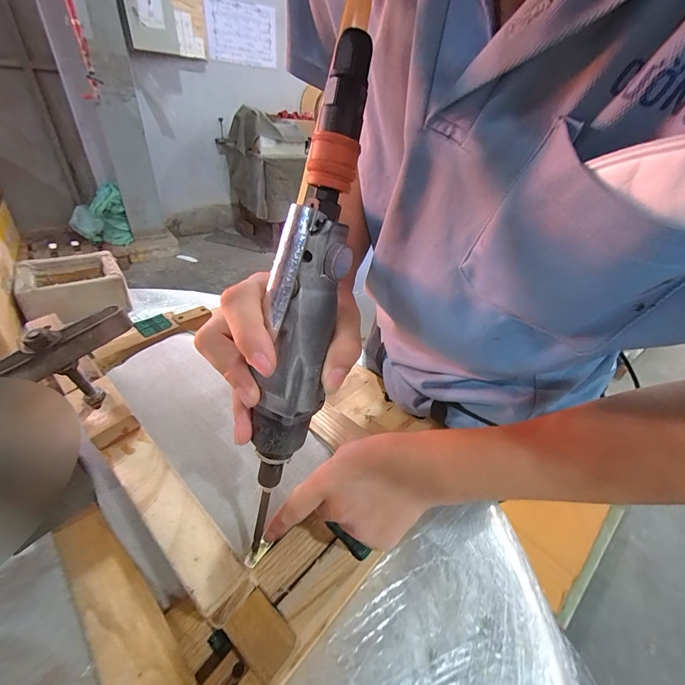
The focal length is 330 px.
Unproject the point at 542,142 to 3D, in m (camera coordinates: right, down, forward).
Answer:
(0.090, -0.090, 0.151)

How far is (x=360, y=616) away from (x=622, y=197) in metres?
0.375

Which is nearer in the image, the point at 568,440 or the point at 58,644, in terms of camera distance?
the point at 568,440

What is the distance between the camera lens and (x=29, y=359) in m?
0.256

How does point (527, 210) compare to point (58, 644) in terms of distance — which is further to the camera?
point (58, 644)

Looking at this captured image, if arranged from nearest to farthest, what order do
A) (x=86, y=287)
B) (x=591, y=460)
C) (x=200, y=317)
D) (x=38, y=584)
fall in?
(x=591, y=460) → (x=38, y=584) → (x=200, y=317) → (x=86, y=287)

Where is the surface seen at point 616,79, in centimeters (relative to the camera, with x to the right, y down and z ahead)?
(10.7, -10.3, 13.0)

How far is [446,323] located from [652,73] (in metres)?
0.165

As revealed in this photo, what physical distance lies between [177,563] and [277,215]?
2.816 meters

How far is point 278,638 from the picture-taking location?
0.232 metres

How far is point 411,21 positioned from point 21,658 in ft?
1.779

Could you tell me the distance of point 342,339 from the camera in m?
0.219

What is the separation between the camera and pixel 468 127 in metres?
0.176

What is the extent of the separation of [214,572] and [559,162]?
0.304m

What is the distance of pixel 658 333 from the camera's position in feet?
0.549

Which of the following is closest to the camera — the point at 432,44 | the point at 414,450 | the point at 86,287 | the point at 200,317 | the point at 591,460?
the point at 432,44

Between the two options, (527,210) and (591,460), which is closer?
(527,210)

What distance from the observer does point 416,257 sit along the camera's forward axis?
252mm

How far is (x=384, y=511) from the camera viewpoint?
0.877 feet

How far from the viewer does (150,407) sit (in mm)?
404

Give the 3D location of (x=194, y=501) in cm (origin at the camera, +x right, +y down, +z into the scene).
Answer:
(-11.8, 12.6, 26.5)

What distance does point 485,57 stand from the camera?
146 millimetres

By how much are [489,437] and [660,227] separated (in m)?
0.194
